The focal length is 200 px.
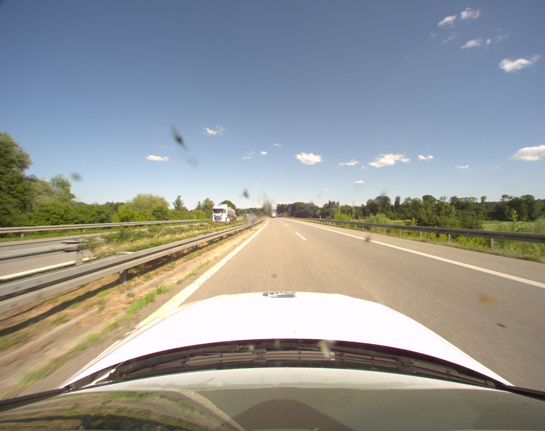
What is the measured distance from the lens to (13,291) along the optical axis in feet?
7.81

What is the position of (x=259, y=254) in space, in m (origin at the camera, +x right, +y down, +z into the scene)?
(-0.68, 1.56, 8.12)

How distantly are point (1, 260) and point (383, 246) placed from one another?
37.3 ft

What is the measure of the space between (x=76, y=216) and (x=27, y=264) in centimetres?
1824

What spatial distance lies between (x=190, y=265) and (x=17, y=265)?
4.09 m

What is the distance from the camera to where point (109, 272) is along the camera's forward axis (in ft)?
12.0

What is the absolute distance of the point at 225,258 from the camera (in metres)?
7.47

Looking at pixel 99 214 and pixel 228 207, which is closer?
pixel 99 214

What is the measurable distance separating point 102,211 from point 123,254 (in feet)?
78.5

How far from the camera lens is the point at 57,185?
30.6 meters

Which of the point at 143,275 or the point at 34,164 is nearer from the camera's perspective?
the point at 143,275

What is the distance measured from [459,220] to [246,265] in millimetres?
45408

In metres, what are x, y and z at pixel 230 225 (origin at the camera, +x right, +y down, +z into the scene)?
(-3.38, 0.81, 14.94)

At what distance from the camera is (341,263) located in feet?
21.1

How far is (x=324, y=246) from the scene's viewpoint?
9.66 m

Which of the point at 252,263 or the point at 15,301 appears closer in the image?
the point at 15,301

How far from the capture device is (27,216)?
1541 cm

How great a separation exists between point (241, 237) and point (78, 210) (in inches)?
702

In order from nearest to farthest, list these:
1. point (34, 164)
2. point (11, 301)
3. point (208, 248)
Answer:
point (11, 301) < point (208, 248) < point (34, 164)

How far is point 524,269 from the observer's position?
524cm

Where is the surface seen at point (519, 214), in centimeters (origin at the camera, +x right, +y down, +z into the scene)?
(1295, 4, 1085)

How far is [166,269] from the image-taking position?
5.74 meters

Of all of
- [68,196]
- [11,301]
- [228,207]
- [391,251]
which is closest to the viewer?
[11,301]
